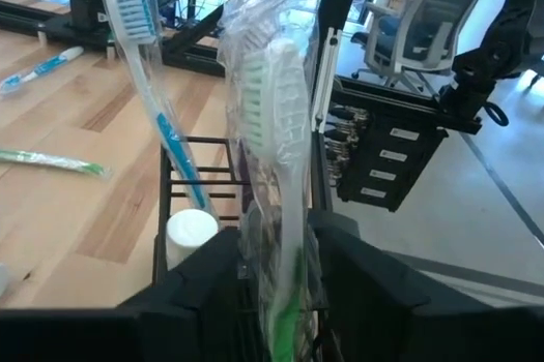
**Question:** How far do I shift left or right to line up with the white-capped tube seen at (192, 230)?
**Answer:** left: 36 mm

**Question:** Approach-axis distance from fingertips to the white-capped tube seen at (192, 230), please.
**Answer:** about 30 mm

